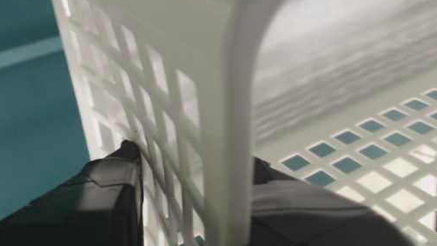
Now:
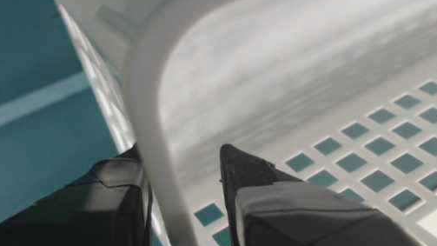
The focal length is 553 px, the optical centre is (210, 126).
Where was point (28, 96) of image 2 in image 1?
out of view
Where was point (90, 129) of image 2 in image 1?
[32, 93]
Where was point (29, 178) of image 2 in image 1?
out of view
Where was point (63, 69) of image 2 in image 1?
[12, 39]
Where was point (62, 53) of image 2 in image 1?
[11, 25]
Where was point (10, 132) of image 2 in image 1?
out of view
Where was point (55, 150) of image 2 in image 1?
out of view
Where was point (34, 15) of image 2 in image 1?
out of view
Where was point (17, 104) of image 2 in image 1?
out of view
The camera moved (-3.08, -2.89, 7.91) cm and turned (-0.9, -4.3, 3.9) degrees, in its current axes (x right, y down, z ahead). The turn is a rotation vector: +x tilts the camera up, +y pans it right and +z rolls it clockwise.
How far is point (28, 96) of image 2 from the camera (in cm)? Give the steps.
Match in image 1: out of view, so can't triangulate
Estimated depth: about 37.1 cm
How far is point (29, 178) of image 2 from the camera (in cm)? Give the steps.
Match in image 1: out of view, so can't triangulate
Estimated depth: about 38.9 cm
